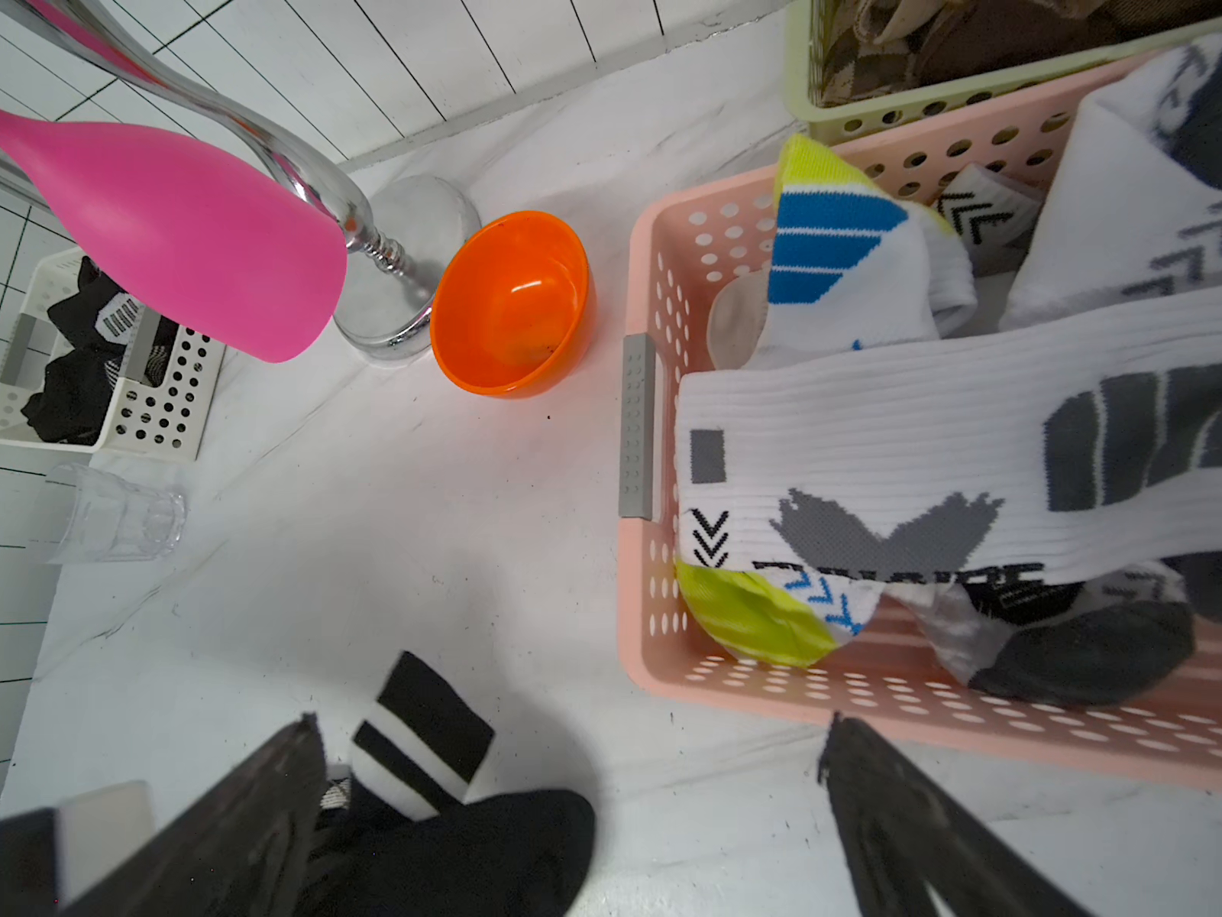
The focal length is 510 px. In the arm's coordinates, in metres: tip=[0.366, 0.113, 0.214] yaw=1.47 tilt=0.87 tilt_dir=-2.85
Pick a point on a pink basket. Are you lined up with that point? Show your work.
Pink basket: at (1163, 733)
Spot straight below the gripper: (695, 695)
Error right in the picture ~ 0.141 m
Error up in the picture ~ -0.007 m
Picture right, in the arm's axes = (cos(yaw), sin(yaw)) = (cos(1.47), sin(1.47)) = (0.101, 0.995)
Picture up, in the arm's axes = (-sin(yaw), cos(yaw)) = (-0.995, 0.101)
Move = error right * picture right + error up * picture up = 0.141 * (0.101, 0.995) + (-0.007) * (-0.995, 0.101) = (0.021, 0.140) m
Target = tip + move = (0.366, 0.113) + (0.021, 0.140) = (0.387, 0.253) m
Distance to move = sqrt(0.021**2 + 0.140**2) = 0.142 m
Lined up (within 0.02 m)? 0.142 >= 0.02, so no
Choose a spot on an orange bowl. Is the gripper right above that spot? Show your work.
Orange bowl: at (516, 291)
Spot straight below the gripper: (695, 695)
Error right in the picture ~ -0.115 m
Error up in the picture ~ 0.229 m
Picture right, in the arm's axes = (cos(yaw), sin(yaw)) = (cos(1.47), sin(1.47)) = (0.101, 0.995)
Picture up, in the arm's axes = (-sin(yaw), cos(yaw)) = (-0.995, 0.101)
Move = error right * picture right + error up * picture up = -0.115 * (0.101, 0.995) + 0.229 * (-0.995, 0.101) = (-0.239, -0.091) m
Target = tip + move = (0.366, 0.113) + (-0.239, -0.091) = (0.127, 0.022) m
Distance to move = sqrt((-0.239)**2 + (-0.091)**2) = 0.256 m
Lined up (within 0.02 m)? 0.256 >= 0.02, so no
